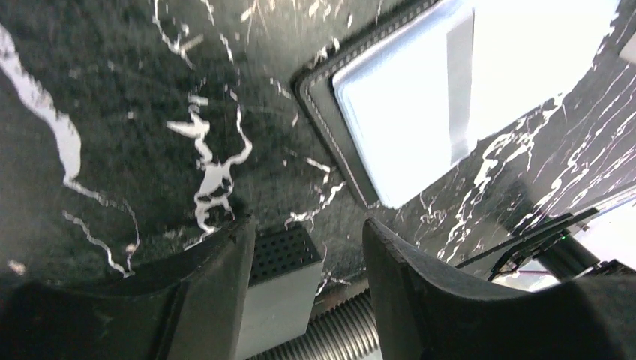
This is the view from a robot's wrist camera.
Operator: What's the 3D distance the surface at <422, 91> to the surface at <386, 59>?
Robot: 25mm
Operator: distance from camera to the surface at <65, 220>?
Robot: 114mm
Operator: Is the surface at <201, 341> or is the surface at <386, 59> the farther one from the camera?
Robot: the surface at <386, 59>
Operator: Next: the surface at <418, 257> or the surface at <422, 91>, which is closer to the camera?
Robot: the surface at <418, 257>
Operator: Need depth of the surface at <349, 106> from the camera.
Robot: 119mm
